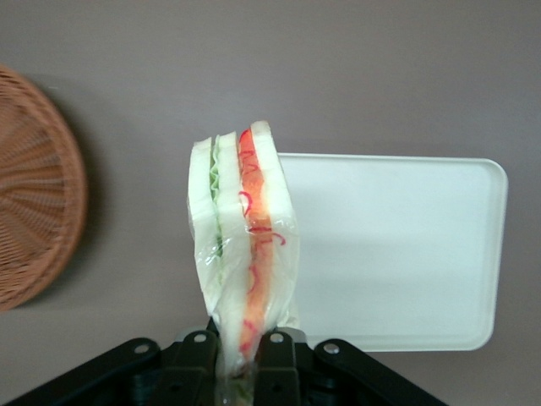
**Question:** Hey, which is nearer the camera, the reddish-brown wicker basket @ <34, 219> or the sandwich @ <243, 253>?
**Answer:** sandwich

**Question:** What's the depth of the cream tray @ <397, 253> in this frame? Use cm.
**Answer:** 44.1

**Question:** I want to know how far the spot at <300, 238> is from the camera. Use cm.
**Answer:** 43.2

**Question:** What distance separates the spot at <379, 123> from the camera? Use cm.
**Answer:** 42.2

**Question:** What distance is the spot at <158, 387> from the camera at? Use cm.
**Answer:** 8.5

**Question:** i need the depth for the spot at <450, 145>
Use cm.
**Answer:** 43.0

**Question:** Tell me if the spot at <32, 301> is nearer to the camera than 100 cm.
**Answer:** yes

